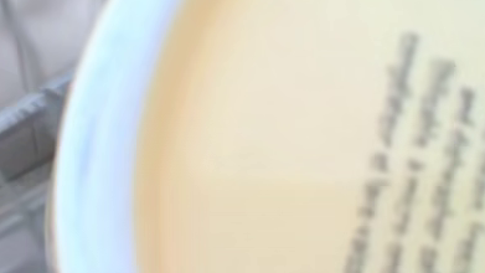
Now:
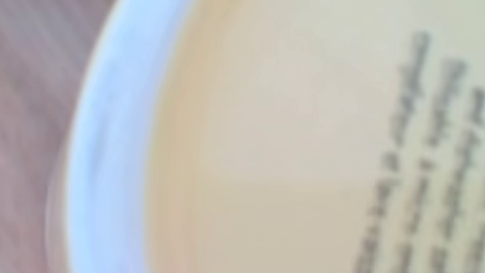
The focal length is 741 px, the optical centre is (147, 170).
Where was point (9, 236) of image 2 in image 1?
out of view
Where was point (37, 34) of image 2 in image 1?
out of view
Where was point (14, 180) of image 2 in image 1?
out of view
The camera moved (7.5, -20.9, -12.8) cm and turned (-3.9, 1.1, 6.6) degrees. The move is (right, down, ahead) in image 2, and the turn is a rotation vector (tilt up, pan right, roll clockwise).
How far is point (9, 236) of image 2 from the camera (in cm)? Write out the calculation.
In image 1: out of view, so can't triangulate
Depth by eye: about 18.8 cm
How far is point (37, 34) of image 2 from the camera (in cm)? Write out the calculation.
In image 1: out of view, so can't triangulate
Depth by eye: about 19.5 cm
